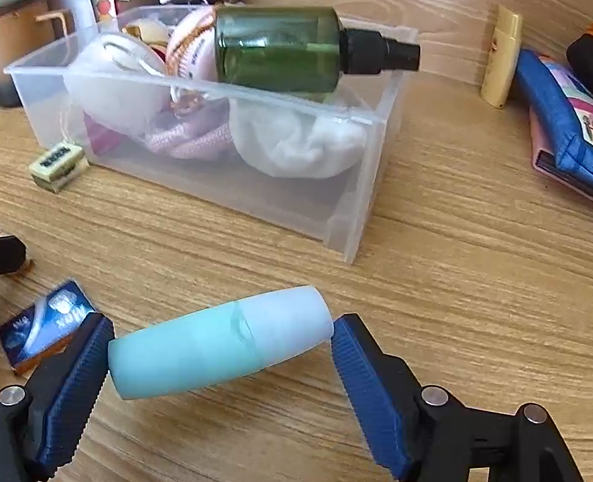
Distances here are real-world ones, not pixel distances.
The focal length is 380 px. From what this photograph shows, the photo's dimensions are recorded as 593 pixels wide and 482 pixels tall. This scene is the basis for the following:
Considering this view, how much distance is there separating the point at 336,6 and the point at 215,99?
0.285 metres

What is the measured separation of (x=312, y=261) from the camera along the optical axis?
18.3 centimetres

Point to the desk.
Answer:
(469,308)

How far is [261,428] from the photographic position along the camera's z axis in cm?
12.5

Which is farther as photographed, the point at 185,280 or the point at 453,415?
the point at 185,280

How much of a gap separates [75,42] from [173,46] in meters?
0.127

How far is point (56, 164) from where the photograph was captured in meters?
0.200

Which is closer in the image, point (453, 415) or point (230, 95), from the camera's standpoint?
point (453, 415)

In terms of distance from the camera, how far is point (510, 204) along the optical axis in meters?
0.227

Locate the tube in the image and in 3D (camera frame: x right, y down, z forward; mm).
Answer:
(219, 349), at (-22, 32, 104)

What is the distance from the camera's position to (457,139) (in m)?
0.277

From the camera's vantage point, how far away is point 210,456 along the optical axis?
0.115 metres

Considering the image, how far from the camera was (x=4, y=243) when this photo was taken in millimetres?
140

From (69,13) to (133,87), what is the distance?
0.216 metres

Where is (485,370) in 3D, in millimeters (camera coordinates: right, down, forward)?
(87, 57, 145)

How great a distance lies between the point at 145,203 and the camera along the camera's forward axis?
0.662ft

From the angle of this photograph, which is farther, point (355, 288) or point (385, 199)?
point (385, 199)

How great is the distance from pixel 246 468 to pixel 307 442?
0.024 meters

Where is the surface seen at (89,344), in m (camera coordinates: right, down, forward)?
(-0.053, 0.028, 0.085)
